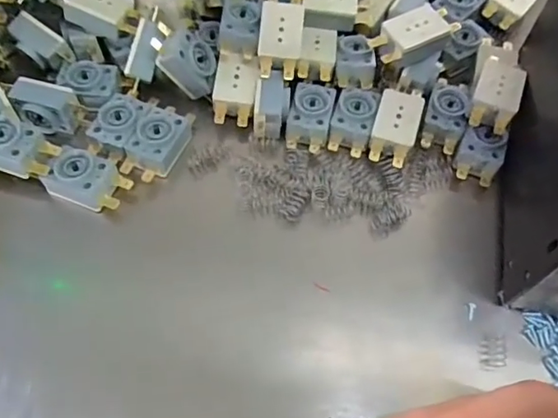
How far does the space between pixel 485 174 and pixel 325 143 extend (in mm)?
100

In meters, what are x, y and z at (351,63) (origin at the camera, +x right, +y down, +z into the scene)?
(0.048, -0.096, 0.344)

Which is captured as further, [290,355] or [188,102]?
[290,355]

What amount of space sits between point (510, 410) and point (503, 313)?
8.7cm

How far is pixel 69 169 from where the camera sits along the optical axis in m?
0.300

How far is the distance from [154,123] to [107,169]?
4.1 centimetres

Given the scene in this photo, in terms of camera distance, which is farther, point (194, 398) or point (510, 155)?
point (194, 398)

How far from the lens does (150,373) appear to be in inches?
15.57

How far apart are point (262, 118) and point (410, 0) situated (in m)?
0.154

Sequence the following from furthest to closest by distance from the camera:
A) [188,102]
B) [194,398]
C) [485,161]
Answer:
[194,398] → [188,102] → [485,161]

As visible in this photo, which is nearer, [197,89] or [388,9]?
[197,89]

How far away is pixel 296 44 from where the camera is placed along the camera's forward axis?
329mm

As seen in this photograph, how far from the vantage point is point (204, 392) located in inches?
16.33

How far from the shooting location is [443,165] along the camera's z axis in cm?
33.5

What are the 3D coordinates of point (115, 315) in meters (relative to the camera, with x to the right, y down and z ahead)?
(-0.118, 0.077, 0.376)

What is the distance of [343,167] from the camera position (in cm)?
32.5

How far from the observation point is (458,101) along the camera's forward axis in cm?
33.6

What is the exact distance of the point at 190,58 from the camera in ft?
1.070

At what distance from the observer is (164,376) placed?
1.317ft

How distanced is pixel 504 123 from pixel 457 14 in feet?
0.363

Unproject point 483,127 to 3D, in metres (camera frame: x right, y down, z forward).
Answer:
(0.127, -0.051, 0.322)

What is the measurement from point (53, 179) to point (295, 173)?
5.58 inches

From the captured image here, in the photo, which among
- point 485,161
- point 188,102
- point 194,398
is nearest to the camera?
point 485,161
